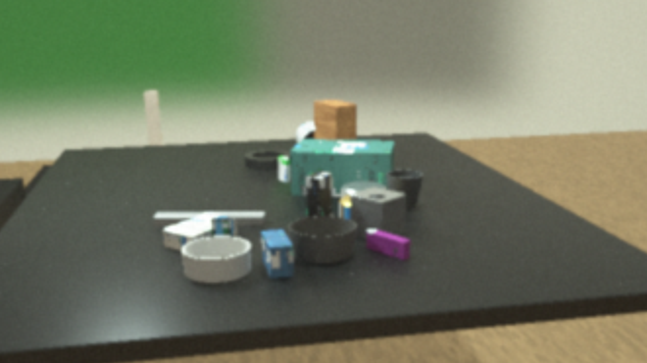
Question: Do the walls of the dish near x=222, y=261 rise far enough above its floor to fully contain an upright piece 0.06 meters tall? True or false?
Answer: False.

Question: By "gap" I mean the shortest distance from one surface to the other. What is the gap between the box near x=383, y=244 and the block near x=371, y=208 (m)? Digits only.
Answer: 0.02

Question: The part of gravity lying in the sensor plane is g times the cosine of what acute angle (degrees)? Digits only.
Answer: 14

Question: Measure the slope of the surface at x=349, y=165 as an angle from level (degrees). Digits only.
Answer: 90

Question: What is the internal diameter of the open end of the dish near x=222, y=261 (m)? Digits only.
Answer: 0.09

